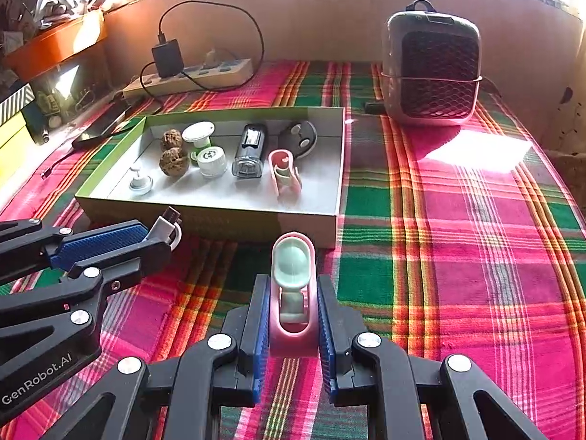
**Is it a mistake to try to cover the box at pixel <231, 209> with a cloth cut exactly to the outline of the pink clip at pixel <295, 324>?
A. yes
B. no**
A.

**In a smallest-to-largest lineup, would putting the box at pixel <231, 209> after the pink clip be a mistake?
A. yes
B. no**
B.

